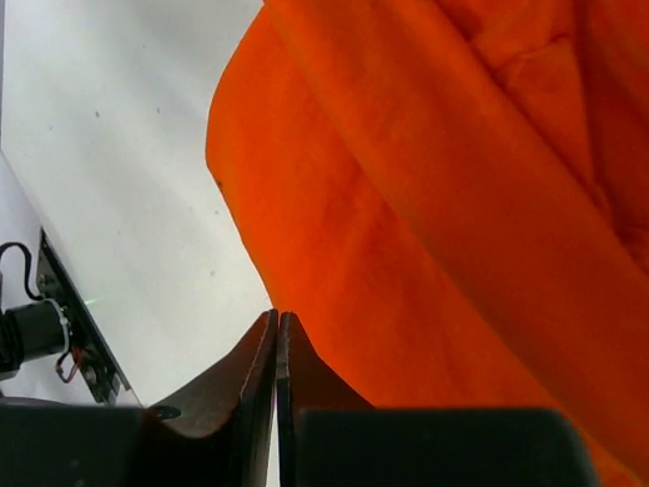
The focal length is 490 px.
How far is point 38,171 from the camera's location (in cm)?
55.9

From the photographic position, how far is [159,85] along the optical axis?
0.352 metres

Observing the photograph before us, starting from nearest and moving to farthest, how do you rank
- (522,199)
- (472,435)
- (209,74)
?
(472,435) < (522,199) < (209,74)

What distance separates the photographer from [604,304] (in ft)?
0.479

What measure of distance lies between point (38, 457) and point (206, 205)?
31.2 centimetres

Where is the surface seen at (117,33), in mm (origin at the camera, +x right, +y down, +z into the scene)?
(-162, -165, 381)

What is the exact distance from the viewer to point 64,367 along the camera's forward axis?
1.981ft

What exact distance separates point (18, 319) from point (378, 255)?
0.466 m

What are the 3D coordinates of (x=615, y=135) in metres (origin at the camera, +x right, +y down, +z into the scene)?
(0.092, -0.034, 0.160)

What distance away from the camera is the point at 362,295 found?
20.8 cm

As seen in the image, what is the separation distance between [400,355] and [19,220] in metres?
0.628

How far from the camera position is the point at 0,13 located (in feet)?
1.927

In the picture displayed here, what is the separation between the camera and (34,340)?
505 mm

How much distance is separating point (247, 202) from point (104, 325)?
13.26 inches

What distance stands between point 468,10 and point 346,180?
0.075 meters

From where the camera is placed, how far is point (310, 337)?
219 mm

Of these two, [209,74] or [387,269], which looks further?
[209,74]

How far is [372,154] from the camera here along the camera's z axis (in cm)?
15.8

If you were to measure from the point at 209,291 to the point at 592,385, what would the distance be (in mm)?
256

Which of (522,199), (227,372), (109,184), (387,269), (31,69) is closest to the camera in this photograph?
(227,372)

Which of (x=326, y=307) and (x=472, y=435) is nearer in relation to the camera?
(x=472, y=435)

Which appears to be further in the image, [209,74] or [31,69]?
[31,69]

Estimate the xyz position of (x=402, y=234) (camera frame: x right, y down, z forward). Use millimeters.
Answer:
(32, -4, 202)
